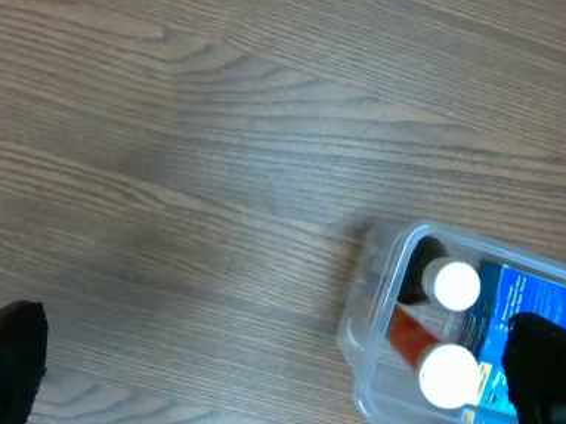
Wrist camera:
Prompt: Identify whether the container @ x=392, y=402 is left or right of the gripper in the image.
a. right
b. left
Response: a

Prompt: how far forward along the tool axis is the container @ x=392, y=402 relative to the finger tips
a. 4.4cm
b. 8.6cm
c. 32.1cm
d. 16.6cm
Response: d

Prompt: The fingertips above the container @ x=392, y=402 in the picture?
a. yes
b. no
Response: a

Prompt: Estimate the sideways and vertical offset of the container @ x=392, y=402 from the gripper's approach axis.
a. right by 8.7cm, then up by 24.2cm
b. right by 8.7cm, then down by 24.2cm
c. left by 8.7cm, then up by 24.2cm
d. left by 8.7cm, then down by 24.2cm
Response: b

